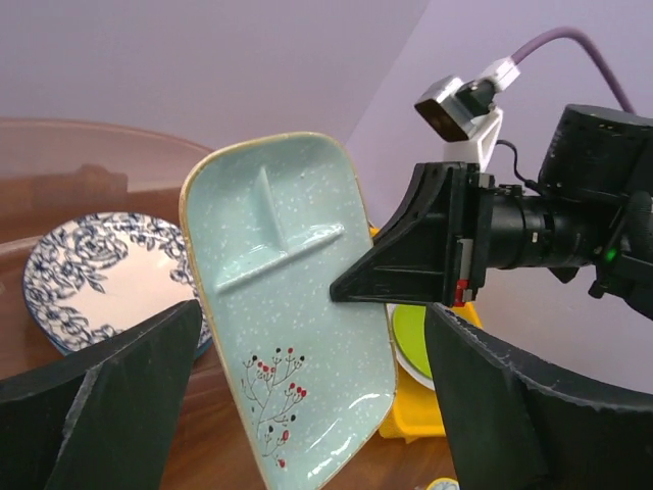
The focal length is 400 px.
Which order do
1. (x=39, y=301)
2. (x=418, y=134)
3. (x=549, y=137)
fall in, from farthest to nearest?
(x=418, y=134) → (x=549, y=137) → (x=39, y=301)

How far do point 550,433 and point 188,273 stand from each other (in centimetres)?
51.0

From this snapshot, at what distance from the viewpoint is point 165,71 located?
0.54 metres

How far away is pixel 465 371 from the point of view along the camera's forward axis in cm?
10.5

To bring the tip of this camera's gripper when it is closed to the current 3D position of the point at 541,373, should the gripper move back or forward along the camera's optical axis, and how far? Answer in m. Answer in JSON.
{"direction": "back", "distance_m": 0.065}

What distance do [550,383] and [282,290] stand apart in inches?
7.44

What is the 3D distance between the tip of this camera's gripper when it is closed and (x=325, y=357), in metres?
0.14

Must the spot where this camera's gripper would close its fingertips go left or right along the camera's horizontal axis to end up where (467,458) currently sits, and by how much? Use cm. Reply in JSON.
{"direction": "right", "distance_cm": 4.4}

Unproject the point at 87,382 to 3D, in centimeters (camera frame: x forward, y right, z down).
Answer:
(8.0, -5.0, 2.7)

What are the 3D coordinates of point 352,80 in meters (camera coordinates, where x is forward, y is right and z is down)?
(0.788, 0.039, -0.334)

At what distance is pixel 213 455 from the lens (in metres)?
0.43

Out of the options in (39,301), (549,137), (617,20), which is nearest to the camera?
(39,301)

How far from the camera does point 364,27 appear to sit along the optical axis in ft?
2.28

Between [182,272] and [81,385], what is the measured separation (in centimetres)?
46.5

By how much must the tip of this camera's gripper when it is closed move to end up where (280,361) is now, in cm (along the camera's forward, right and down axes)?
(10.3, -2.5, 4.7)

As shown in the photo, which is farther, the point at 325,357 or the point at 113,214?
the point at 113,214

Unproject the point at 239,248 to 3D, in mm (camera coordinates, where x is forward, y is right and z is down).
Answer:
(227, -53, 0)

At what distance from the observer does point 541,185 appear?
29.4 cm

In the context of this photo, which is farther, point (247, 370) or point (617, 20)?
point (617, 20)

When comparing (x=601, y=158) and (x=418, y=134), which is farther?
(x=418, y=134)

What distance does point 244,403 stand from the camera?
22.6cm

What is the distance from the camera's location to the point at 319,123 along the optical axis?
83.6 centimetres

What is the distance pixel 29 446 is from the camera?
65mm

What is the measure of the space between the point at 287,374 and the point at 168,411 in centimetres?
14.0

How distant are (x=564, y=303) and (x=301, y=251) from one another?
61.2 cm

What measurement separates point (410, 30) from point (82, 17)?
1.882 ft

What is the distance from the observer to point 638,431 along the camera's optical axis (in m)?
0.05
